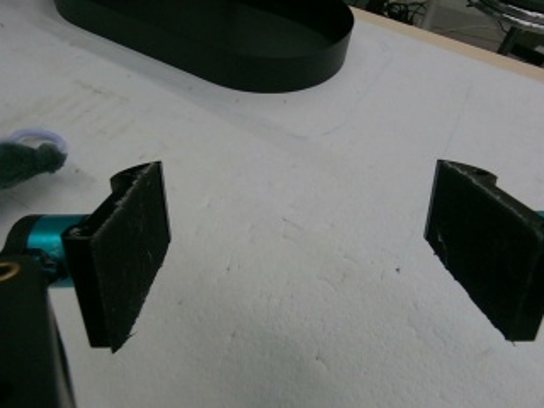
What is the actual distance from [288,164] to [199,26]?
19.1cm

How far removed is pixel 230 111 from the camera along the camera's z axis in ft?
0.861

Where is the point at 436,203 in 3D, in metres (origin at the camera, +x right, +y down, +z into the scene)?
(0.047, 0.000, 0.106)

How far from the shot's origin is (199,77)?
28.6 cm

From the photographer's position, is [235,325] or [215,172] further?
[215,172]

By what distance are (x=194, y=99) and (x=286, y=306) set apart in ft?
0.554

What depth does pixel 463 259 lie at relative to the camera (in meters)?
0.094

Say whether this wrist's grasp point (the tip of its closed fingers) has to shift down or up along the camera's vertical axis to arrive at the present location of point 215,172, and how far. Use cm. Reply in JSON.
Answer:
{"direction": "up", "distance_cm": 2.5}

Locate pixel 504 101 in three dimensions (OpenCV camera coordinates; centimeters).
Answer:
(18.8, -8.4, 30.0)

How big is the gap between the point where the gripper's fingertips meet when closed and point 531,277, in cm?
5.9

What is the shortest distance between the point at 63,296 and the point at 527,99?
36.0 cm

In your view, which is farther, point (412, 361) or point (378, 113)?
point (378, 113)

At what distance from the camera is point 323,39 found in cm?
33.8

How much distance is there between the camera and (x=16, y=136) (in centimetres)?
21.9

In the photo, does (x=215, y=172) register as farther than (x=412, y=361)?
Yes

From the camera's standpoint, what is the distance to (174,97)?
0.267m

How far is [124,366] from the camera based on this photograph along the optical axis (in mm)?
149

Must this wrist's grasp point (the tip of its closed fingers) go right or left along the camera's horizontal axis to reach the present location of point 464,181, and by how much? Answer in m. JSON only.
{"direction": "right", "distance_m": 0.041}

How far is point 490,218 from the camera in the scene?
0.274 ft

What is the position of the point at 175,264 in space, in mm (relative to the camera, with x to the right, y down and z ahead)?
(-47, 30, 181)

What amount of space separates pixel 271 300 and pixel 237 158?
96 millimetres

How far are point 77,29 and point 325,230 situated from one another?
0.939ft

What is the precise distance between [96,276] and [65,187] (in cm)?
16.2

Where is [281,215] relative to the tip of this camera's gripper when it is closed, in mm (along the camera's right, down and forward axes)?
(-2, 0, 94)

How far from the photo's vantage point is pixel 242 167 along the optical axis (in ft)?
0.745

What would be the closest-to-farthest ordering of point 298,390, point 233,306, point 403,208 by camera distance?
point 298,390
point 233,306
point 403,208

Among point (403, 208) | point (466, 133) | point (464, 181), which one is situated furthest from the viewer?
point (466, 133)
